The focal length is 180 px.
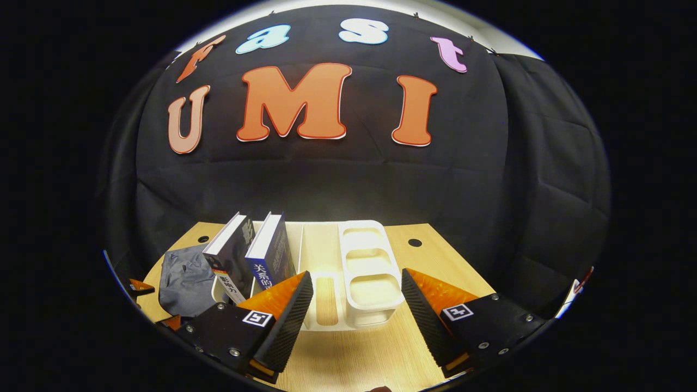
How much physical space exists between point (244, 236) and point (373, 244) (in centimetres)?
25.2

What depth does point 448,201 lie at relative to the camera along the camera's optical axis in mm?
669

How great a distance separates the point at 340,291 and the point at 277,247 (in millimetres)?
224

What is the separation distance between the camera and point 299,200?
0.605 m

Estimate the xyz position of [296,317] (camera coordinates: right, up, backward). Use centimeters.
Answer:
(-3.5, -8.7, -8.6)

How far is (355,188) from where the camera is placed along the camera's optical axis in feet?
1.967

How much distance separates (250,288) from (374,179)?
512 millimetres

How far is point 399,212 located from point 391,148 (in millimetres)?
290

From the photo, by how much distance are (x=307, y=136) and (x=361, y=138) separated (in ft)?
0.533

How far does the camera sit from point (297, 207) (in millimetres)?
619

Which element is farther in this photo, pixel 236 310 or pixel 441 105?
pixel 441 105

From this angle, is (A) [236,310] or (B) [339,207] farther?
(B) [339,207]

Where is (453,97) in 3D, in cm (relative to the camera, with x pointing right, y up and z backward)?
(37.2, 42.0, -43.4)

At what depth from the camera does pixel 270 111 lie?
0.418 metres

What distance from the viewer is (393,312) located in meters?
0.244

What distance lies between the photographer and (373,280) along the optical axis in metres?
0.270

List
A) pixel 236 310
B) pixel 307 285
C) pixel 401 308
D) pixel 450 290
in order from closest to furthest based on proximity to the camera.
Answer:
pixel 236 310, pixel 450 290, pixel 307 285, pixel 401 308

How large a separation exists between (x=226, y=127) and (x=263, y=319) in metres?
0.612

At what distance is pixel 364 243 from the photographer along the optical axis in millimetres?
339

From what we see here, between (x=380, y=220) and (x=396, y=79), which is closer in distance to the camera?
(x=396, y=79)

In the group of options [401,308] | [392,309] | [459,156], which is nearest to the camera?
[392,309]

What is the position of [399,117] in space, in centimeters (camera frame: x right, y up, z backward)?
(15.6, 29.4, -47.5)

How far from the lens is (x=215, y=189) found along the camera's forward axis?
0.538m
